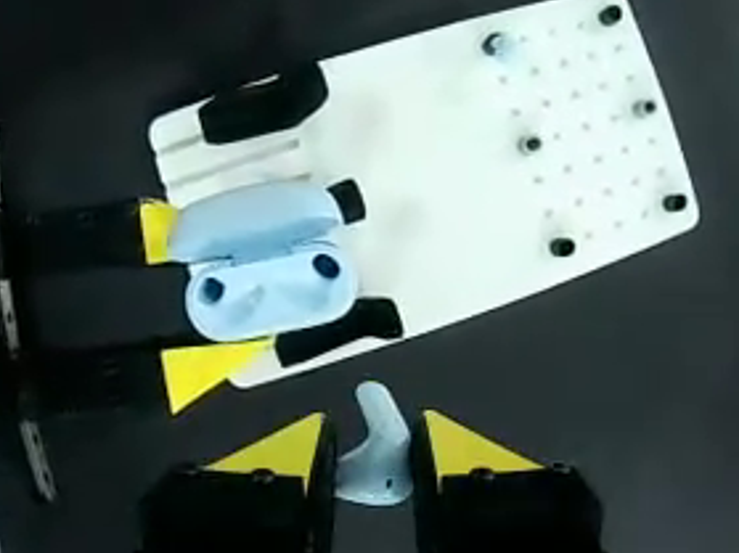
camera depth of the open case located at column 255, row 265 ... 6.1 in
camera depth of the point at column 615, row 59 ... 11.6 in
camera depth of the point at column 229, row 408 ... 12.3 in
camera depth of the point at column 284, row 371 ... 12.0 in
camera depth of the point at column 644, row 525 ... 13.0 in
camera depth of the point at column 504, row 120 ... 11.6 in
